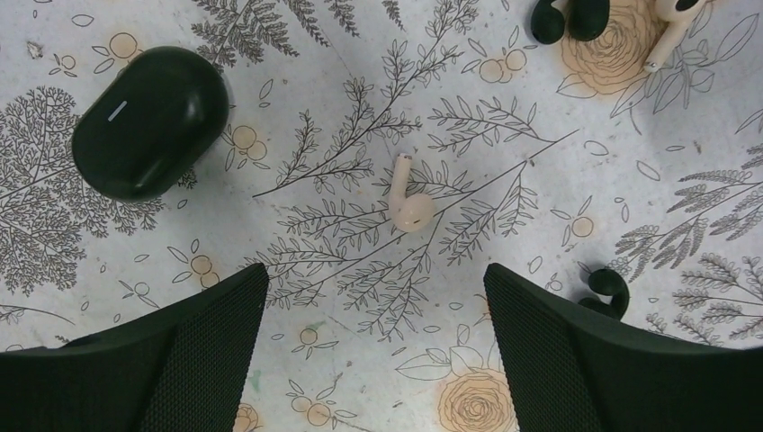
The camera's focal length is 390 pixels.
the charging case near <155, 121> horizontal side vs hand: left
the charging case near <155, 121> offset from the fingertips along pointing direction: 3.5 centimeters
the pale stemmed earbud near <411, 211> left/right from fingers: right: 1.4 centimeters
end effector approach offset of the pale stemmed earbud near <411, 211>: 2.9 centimeters
